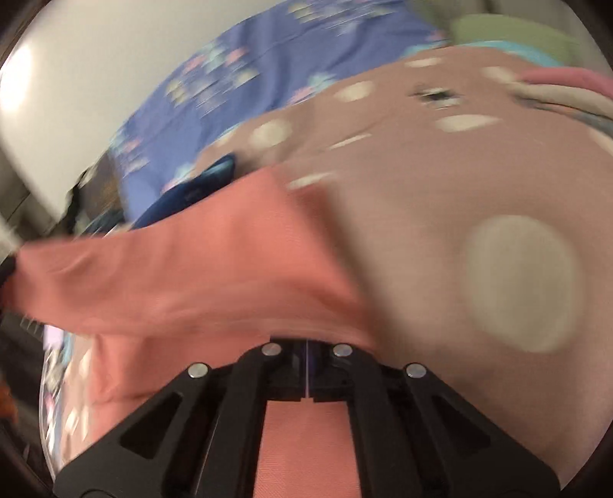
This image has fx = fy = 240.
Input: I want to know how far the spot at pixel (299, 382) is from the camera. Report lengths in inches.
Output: 3
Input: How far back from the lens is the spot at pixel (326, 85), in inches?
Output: 26
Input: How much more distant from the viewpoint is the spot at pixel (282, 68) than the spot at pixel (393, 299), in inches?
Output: 22
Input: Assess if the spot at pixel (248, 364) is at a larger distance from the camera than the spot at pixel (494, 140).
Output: Nope.
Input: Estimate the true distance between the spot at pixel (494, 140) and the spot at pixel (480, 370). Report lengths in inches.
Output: 7
